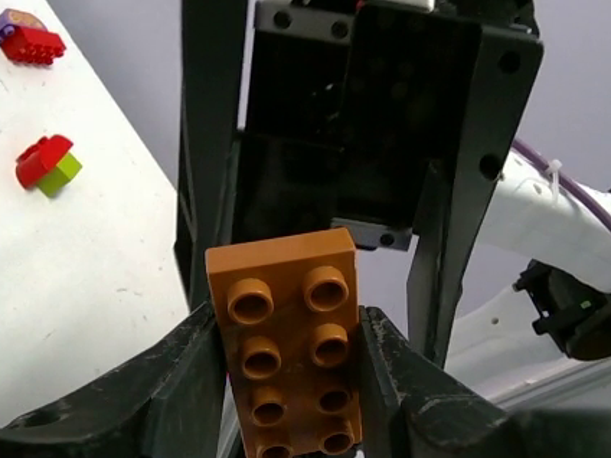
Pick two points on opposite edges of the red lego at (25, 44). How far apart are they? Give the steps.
Real span ≈ 6.2 cm
Opposite edges: (2, 42), (64, 49)
Span in the image = √((64 − 2)² + (49 − 42)²) = 62 px
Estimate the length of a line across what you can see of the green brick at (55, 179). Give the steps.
Real span ≈ 4.1 cm
Opposite edges: (43, 192), (75, 160)
Span in the image = √((75 − 43)² + (192 − 160)²) = 45 px
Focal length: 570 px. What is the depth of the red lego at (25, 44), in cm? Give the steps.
Distance = focal length × real span ÷ span in the image = 570 × 6.2 ÷ 62 = 57.0 cm
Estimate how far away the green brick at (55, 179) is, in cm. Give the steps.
Distance = focal length × real span ÷ span in the image = 570 × 4.1 ÷ 45 = 51.9 cm
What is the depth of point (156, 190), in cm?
71.6
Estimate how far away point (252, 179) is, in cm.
21.4
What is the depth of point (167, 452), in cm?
8.9
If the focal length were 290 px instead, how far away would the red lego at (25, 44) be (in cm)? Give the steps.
Distance = focal length × real span ÷ span in the image = 290 × 6.2 ÷ 62 = 29.0 cm
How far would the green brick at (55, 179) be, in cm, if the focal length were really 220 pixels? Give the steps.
Distance = focal length × real span ÷ span in the image = 220 × 4.1 ÷ 45 = 20.0 cm
